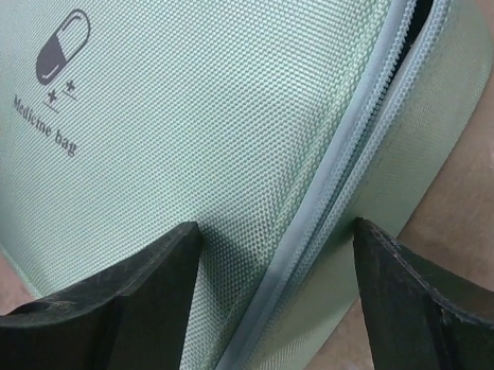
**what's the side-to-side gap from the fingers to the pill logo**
8.6 cm left

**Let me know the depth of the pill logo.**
17.3 cm

